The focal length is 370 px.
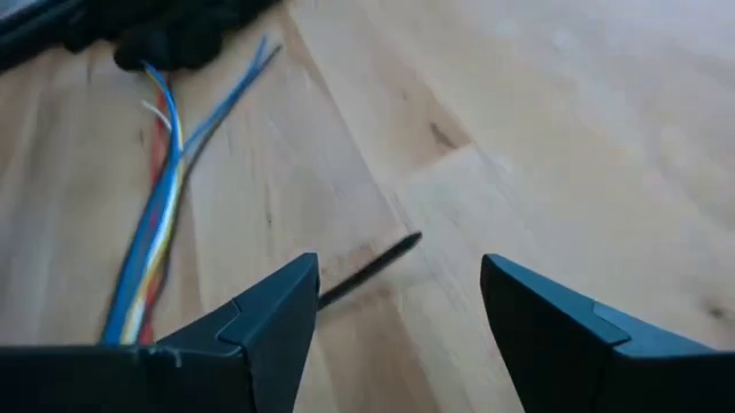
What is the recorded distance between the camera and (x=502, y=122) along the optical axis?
0.159m

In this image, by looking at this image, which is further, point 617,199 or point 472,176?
point 472,176

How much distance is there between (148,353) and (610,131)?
16.3 cm

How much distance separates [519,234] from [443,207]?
0.098ft

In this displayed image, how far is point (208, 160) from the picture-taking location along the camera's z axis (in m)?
0.206

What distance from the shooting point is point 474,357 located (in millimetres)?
116

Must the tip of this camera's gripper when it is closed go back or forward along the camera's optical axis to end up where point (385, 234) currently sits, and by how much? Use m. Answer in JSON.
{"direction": "forward", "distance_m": 0.039}

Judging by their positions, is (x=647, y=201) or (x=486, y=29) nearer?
(x=647, y=201)

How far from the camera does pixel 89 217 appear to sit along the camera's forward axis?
21.2cm

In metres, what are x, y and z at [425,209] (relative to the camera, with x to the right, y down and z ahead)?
(0.023, 0.000, 0.149)

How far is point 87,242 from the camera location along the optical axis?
7.91 inches

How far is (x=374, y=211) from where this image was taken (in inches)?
6.11

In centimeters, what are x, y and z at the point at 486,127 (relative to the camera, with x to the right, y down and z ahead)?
(5.1, -3.5, 16.0)

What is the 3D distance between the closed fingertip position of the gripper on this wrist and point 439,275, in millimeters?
28

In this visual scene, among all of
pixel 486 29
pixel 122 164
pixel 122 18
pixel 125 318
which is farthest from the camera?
pixel 122 18

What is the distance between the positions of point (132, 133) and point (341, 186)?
6.65 inches

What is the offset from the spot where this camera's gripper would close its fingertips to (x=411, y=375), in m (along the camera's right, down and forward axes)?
(0.003, 0.035, 0.009)

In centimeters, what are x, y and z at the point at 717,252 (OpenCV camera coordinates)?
(10.5, 1.3, 11.1)

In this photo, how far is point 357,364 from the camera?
0.125 m

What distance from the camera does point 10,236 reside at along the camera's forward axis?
226 millimetres

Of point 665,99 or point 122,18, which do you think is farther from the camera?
point 122,18

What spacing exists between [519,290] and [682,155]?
0.318ft

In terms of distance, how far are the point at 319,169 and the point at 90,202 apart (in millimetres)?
151

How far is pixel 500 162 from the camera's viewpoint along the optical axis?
14.9 cm

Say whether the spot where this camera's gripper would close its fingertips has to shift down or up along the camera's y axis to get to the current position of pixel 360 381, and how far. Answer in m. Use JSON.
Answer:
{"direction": "down", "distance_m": 0.039}

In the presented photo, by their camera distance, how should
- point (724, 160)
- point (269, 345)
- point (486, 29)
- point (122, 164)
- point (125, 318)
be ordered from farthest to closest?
point (122, 164) → point (486, 29) → point (125, 318) → point (724, 160) → point (269, 345)

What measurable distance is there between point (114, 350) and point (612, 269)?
0.131m
